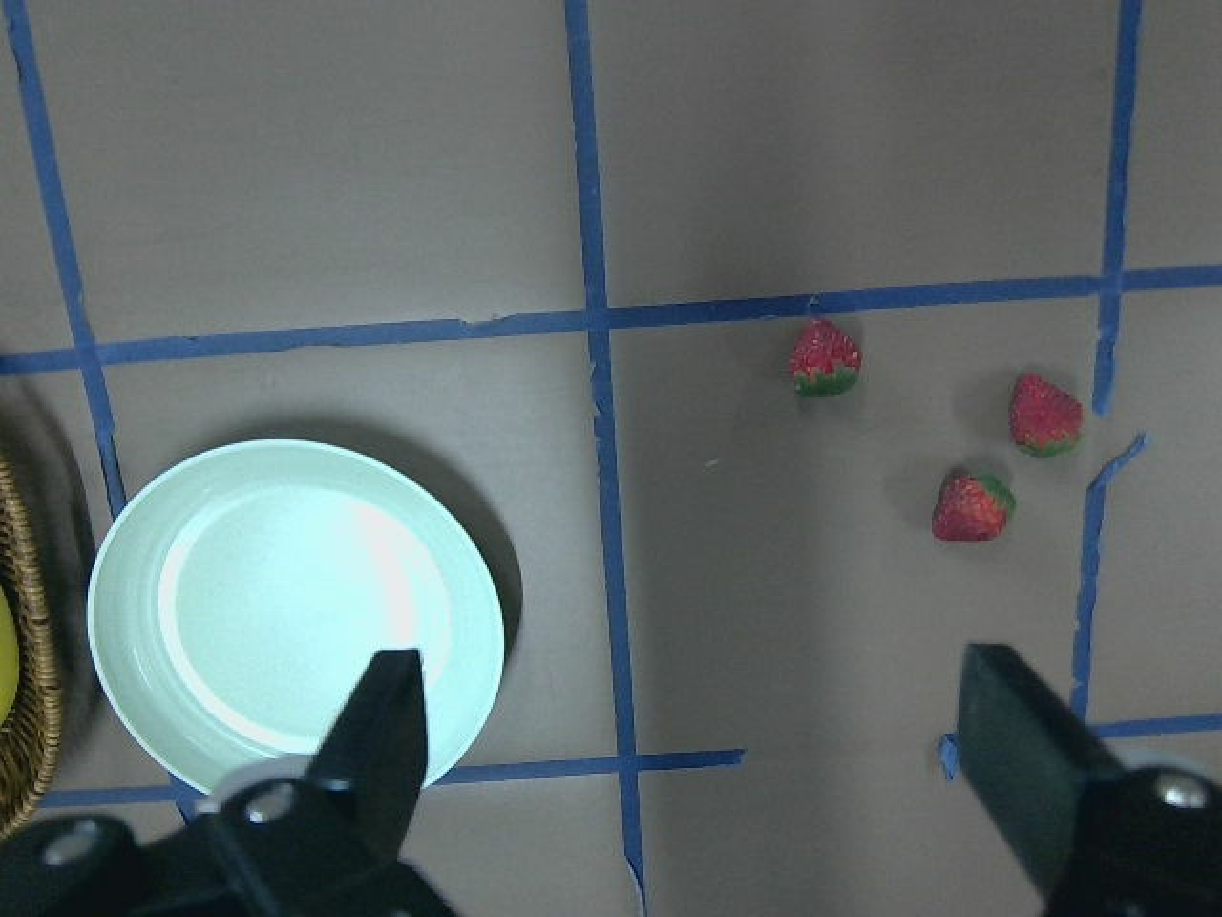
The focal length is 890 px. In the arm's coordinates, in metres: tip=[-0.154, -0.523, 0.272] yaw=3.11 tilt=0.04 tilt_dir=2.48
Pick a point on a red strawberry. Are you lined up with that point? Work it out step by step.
Red strawberry: at (825, 362)
Where the gripper would land: (646, 408)
Error right in the image ≈ 0.078 m
Error up in the image ≈ 0.023 m
Image right, in the arm's axes = (cos(yaw), sin(yaw)) = (cos(3.11), sin(3.11)) = (-1.000, 0.032)
Image up, in the arm's axes = (-sin(yaw), cos(yaw)) = (-0.032, -1.000)
Move = error right * image right + error up * image up = 0.078 * (-1.000, 0.032) + 0.023 * (-0.032, -1.000) = (-0.079, -0.021) m
Goal = tip + move = (-0.154, -0.523) + (-0.079, -0.021) = (-0.233, -0.544) m
Distance to move = sqrt((-0.079)^2 + (-0.021)^2) = 0.082 m
Lined up (within 0.02 m)? 0.082 >= 0.02, so no
